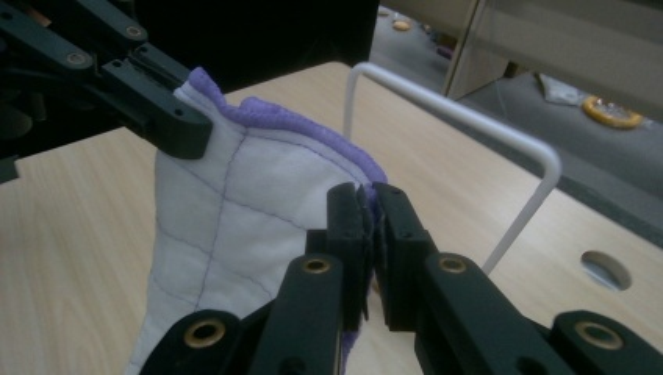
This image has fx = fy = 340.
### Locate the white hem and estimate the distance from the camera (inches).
I can't tell, because I don't see any white hem.

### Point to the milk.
I can't see the milk here.

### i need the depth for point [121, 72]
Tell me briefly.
About 4.5 inches from the camera.

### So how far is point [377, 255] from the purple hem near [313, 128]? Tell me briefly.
1.8 inches

